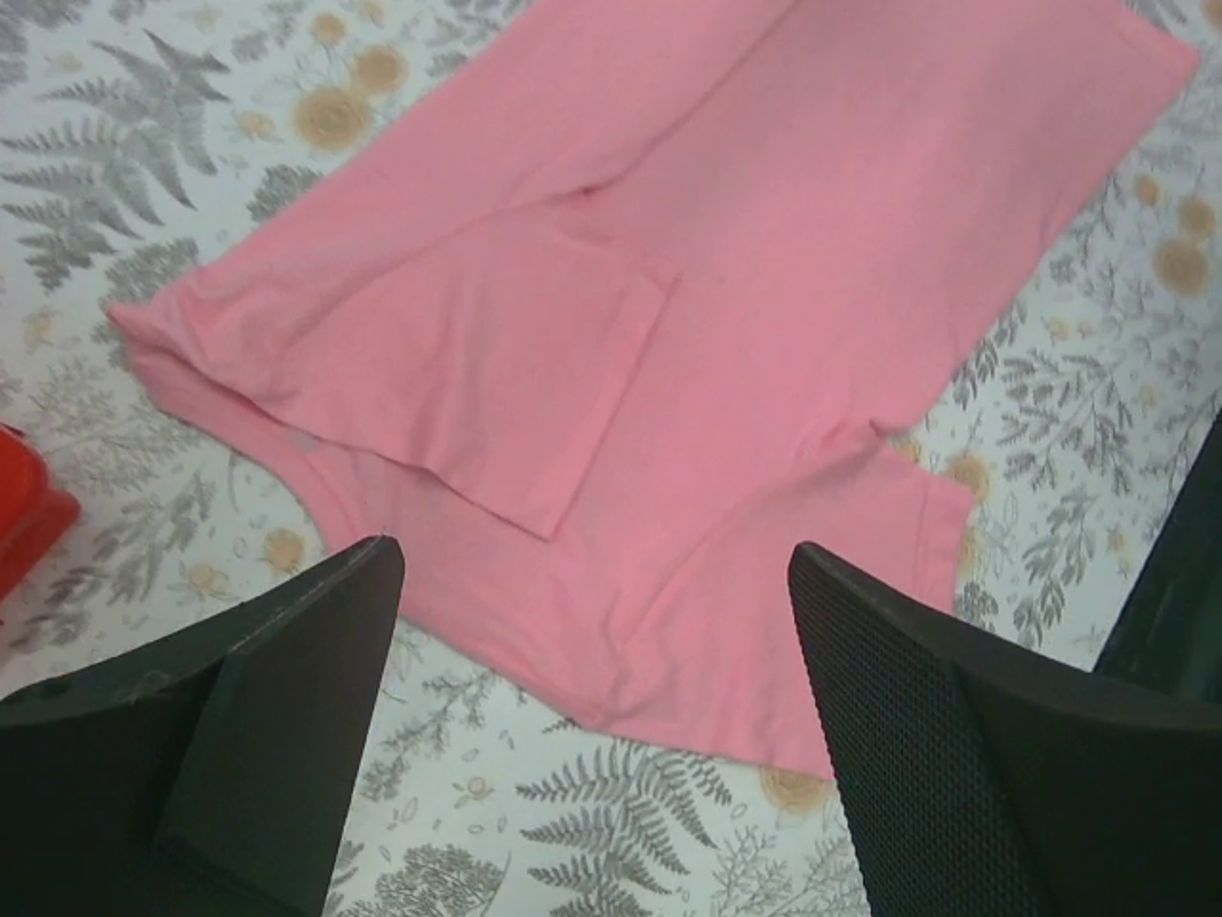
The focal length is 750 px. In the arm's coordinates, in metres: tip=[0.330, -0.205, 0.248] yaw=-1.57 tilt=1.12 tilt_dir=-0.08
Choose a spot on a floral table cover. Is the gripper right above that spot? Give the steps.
Floral table cover: pixel (163, 123)
Where the gripper would land: (520, 611)
Offset right in the image ≈ -0.197 m
Offset up in the image ≈ 0.252 m
Image right, in the arm's axes = (cos(yaw), sin(yaw)) = (cos(-1.57), sin(-1.57)) = (0.001, -1.000)
Image up, in the arm's axes = (-sin(yaw), cos(yaw)) = (1.000, 0.001)
Move = offset right × image right + offset up × image up = -0.197 × (0.001, -1.000) + 0.252 × (1.000, 0.001) = (0.252, 0.197) m
New position = tip + move = (0.330, -0.205) + (0.252, 0.197) = (0.582, -0.008) m
Distance to move = √(0.252² + 0.197²) = 0.320 m
Lined up (within 0.02 m)? 0.320 ≥ 0.02, so no
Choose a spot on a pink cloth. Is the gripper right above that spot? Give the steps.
Pink cloth: pixel (596, 339)
Where the gripper would land: (520, 611)
Offset right in the image ≈ 0.037 m
Offset up in the image ≈ 0.144 m
Image right, in the arm's axes = (cos(yaw), sin(yaw)) = (cos(-1.57), sin(-1.57)) = (0.001, -1.000)
Image up, in the arm's axes = (-sin(yaw), cos(yaw)) = (1.000, 0.001)
Move = offset right × image right + offset up × image up = 0.037 × (0.001, -1.000) + 0.144 × (1.000, 0.001) = (0.144, -0.037) m
New position = tip + move = (0.330, -0.205) + (0.144, -0.037) = (0.474, -0.242) m
Distance to move = √(0.144² + (-0.037)²) = 0.149 m
Lined up (within 0.02 m)? 0.149 ≥ 0.02, so no
